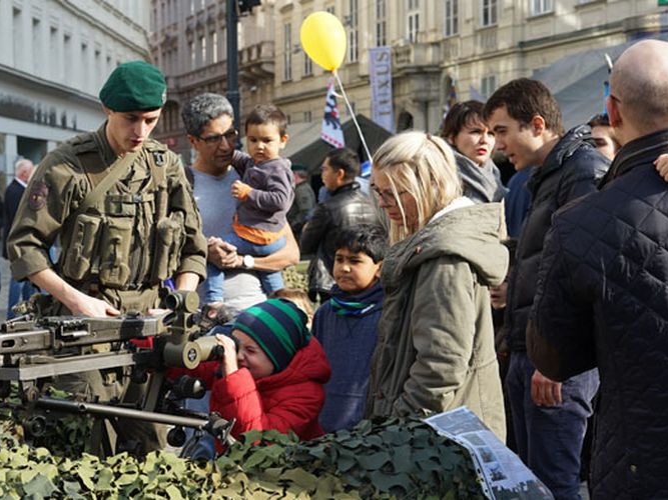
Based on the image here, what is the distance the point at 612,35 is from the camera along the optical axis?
28845 millimetres

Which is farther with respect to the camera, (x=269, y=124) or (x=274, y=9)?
(x=274, y=9)

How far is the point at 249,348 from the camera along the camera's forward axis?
3.79 m

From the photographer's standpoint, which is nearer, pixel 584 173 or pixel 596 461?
pixel 596 461

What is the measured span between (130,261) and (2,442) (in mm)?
1025

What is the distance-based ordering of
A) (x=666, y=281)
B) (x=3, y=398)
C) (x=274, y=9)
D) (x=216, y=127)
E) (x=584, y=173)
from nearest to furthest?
(x=666, y=281) < (x=3, y=398) < (x=584, y=173) < (x=216, y=127) < (x=274, y=9)

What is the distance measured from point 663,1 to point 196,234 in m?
8.35

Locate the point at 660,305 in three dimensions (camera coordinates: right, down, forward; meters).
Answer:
(0.78, 0.13, 2.74)

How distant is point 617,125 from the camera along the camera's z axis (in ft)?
9.56

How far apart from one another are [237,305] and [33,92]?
33.7 m

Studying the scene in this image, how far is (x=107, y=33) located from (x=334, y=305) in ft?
151

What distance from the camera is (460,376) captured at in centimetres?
356

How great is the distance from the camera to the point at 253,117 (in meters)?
5.92

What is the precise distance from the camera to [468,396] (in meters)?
3.71

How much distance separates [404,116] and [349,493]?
41727 mm

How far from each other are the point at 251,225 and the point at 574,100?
8.40m

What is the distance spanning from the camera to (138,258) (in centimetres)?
407

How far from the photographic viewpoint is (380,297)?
460cm

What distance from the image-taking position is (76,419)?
346cm

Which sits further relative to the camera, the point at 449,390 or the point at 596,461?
the point at 449,390

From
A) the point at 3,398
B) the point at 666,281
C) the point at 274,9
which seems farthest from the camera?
the point at 274,9

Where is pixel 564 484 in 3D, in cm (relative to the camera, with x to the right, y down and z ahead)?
(89, 90, 439)

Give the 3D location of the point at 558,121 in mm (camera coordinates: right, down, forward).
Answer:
(913, -524, 4646)
